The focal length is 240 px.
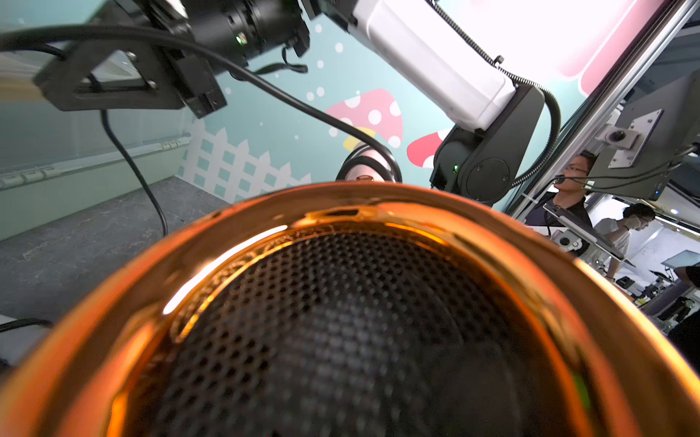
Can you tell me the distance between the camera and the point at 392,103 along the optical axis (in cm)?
58.9

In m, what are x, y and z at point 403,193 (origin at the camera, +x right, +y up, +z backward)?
(0.013, 0.004, -0.063)

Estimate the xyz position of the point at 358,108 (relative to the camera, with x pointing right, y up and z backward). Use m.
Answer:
(0.014, 0.237, -0.596)

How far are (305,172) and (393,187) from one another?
2.044 feet

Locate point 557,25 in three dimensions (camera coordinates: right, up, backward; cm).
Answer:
(42.8, 36.7, -51.1)

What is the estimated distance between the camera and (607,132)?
1.824 feet

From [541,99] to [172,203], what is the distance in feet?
2.23

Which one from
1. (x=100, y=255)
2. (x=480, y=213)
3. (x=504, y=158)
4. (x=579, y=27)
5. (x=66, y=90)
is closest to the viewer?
(x=480, y=213)

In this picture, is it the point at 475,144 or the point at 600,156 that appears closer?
the point at 475,144

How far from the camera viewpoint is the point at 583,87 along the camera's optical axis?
0.55 metres

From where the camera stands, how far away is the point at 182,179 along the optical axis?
68.7 centimetres

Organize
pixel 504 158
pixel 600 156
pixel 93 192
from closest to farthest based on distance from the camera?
pixel 504 158, pixel 93 192, pixel 600 156

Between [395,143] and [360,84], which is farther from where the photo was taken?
[395,143]

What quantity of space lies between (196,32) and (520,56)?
62.8 centimetres

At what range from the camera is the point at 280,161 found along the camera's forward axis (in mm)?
656

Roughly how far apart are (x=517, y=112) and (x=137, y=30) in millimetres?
342

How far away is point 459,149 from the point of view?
304 mm

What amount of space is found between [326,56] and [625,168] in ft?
2.30

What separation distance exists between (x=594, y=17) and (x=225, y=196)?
3.121 feet

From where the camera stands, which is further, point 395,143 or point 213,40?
point 395,143

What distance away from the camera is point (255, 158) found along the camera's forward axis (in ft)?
2.15

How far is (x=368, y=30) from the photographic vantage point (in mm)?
232

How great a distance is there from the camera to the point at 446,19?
0.24 meters
